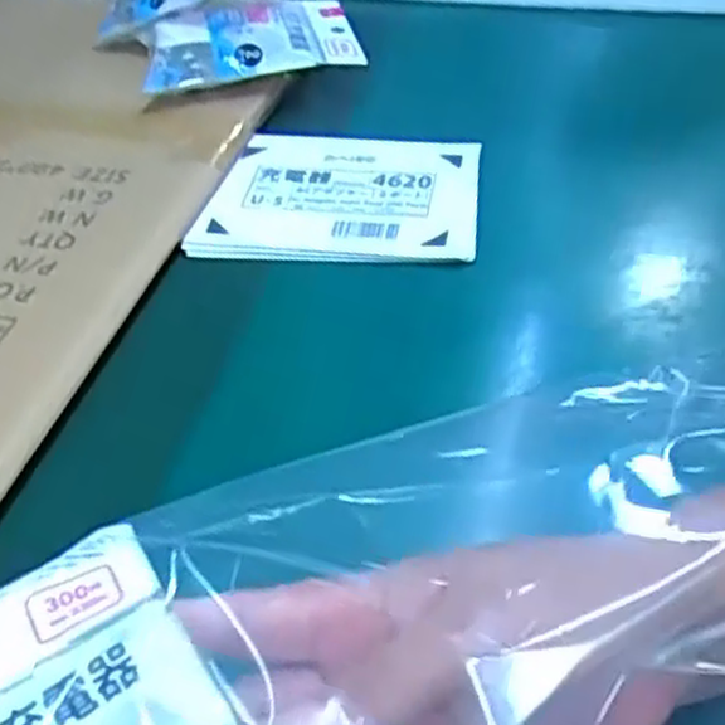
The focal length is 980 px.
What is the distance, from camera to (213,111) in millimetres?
599

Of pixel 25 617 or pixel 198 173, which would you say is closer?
pixel 25 617

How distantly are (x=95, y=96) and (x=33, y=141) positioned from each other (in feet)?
0.208

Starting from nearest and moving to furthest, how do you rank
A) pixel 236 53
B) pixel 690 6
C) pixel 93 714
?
pixel 93 714 < pixel 236 53 < pixel 690 6

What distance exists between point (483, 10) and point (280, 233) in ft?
0.977

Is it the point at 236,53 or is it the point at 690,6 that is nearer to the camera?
the point at 236,53

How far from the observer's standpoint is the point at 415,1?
0.713m

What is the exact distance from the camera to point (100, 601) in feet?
0.888

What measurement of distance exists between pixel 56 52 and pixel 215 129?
169 millimetres

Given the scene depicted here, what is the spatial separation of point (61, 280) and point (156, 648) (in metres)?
0.266

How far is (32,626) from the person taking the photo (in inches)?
10.52

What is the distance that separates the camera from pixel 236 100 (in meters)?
0.601

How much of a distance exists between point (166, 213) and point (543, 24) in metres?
0.338

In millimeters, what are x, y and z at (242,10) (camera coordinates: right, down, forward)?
(-79, -231, 636)

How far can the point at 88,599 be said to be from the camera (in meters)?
0.271

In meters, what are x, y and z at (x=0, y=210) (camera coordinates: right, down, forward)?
(-0.193, -0.081, 0.526)

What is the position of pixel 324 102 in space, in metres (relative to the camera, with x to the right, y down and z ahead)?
(-0.025, -0.168, 0.628)

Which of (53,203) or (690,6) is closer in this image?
(53,203)

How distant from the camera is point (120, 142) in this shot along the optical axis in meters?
0.572

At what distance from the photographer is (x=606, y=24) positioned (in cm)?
67.7

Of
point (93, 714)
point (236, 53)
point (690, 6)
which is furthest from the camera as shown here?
point (690, 6)

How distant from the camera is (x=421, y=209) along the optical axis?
525 millimetres

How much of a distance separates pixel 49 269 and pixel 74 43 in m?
0.276
